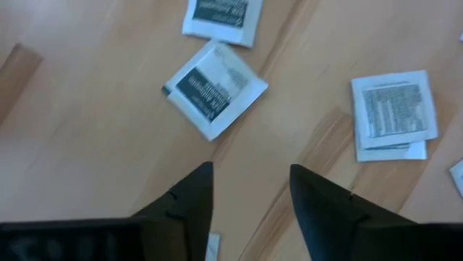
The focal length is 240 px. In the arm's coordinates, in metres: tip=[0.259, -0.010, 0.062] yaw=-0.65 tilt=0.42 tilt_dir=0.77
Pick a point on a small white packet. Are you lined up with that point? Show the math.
Small white packet: at (222, 20)
Where the gripper would land: (242, 164)
Error right in the image: about -0.014 m
Error up in the image: about 0.103 m
Image right, in the arm's axes = (cos(yaw), sin(yaw)) = (cos(-0.65), sin(-0.65)) = (0.796, -0.605)
Image up, in the arm's axes = (-sin(yaw), cos(yaw)) = (0.605, 0.796)
Move = error right * image right + error up * image up = -0.014 * (0.796, -0.605) + 0.103 * (0.605, 0.796) = (0.051, 0.090) m
Goal = tip + move = (0.259, -0.010) + (0.051, 0.090) = (0.310, 0.080) m
Distance to move = sqrt(0.051^2 + 0.090^2) = 0.103 m
Lined up (within 0.02 m)? 0.103 >= 0.02, so no
